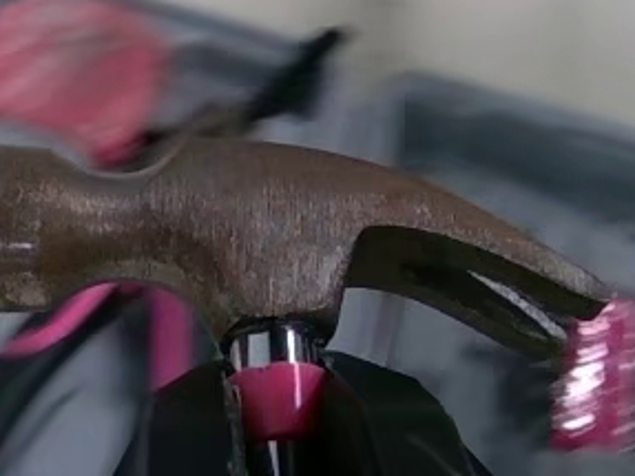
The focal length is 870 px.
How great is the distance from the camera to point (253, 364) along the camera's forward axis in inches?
3.69

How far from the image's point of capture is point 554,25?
1.054 ft

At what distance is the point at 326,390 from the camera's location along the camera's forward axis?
3.63 inches

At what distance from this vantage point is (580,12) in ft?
1.083

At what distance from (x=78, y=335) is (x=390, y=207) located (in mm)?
116

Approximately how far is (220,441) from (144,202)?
32 millimetres

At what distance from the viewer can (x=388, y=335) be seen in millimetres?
219

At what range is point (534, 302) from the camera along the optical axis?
0.108 m

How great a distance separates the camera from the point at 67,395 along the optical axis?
7.41 inches

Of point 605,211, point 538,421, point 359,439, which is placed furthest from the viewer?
point 605,211

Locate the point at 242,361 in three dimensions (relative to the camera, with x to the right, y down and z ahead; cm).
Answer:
(-0.8, 1.4, 9.5)

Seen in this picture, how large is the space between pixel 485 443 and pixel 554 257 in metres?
0.110

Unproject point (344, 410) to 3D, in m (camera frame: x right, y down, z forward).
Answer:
(0.003, 0.017, 0.086)

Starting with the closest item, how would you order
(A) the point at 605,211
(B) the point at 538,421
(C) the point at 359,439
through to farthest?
(C) the point at 359,439, (B) the point at 538,421, (A) the point at 605,211

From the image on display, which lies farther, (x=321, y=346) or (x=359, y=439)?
(x=321, y=346)

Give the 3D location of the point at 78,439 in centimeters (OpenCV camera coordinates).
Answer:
(-5.1, 4.4, 18.2)

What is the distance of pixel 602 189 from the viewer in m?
0.265

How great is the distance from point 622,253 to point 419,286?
15.6 cm

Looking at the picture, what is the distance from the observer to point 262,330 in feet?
0.311

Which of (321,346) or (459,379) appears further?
(459,379)

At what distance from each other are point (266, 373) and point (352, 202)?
2.3 cm

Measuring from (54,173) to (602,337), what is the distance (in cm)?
15.9

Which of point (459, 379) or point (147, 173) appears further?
point (459, 379)
